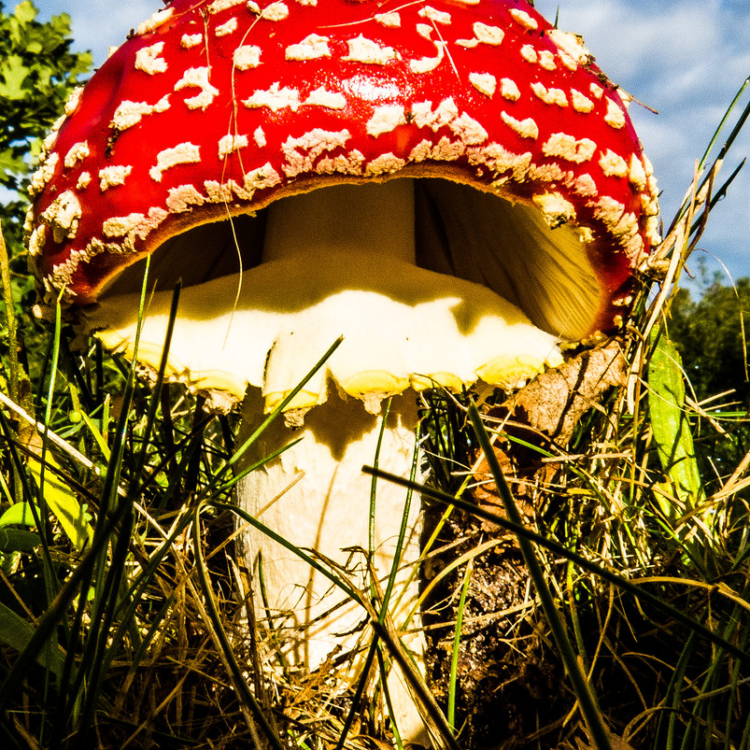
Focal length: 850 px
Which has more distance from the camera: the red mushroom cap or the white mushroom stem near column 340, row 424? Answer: The white mushroom stem
